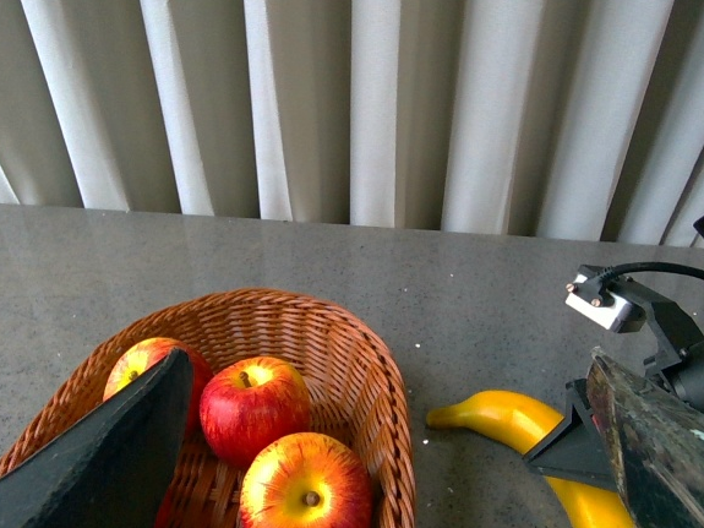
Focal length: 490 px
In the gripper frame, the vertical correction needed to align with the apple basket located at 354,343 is 17.5 cm down.
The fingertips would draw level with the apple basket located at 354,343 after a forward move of 22.3 cm.
